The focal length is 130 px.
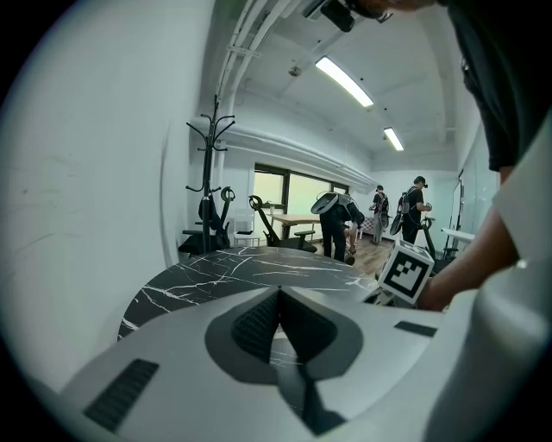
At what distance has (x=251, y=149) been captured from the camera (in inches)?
87.36

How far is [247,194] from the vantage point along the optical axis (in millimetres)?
2374

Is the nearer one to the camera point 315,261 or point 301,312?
point 301,312

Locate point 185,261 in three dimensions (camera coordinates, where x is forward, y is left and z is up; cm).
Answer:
(46.5, 37.6, -17.3)

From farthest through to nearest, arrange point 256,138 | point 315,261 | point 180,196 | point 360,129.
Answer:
point 360,129 → point 256,138 → point 180,196 → point 315,261

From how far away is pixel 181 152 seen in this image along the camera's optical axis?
1212 millimetres

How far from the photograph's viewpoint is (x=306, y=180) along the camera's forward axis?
3351 millimetres

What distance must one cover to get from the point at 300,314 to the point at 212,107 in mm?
2750

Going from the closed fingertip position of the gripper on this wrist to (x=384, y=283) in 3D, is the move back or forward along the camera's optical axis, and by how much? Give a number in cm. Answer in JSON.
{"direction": "forward", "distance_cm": 3.2}

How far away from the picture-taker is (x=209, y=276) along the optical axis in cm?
39.2

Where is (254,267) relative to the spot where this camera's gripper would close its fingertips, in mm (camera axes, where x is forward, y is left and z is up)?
(388, 89, -137)

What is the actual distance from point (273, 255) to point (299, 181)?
115.27 inches

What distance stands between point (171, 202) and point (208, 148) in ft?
2.050

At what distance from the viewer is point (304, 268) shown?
516 mm

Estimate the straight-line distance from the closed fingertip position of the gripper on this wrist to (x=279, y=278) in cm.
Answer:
35.4

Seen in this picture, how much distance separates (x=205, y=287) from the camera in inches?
13.01

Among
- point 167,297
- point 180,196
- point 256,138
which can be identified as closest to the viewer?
point 167,297

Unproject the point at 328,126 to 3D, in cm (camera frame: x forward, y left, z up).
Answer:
(287.5, -140.6, 248.1)

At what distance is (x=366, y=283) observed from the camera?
39.6 centimetres

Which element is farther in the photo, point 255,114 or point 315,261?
point 255,114

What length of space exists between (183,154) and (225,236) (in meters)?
1.161

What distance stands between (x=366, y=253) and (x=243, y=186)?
3124 millimetres

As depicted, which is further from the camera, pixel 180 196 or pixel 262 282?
pixel 180 196

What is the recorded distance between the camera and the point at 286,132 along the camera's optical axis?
236.8 centimetres

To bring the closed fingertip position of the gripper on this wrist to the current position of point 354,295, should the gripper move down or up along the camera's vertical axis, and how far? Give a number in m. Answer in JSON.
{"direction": "down", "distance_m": 0.185}

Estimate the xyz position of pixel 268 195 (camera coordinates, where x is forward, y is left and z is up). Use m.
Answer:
(2.903, 0.148, 0.549)

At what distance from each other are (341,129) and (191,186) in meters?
4.019
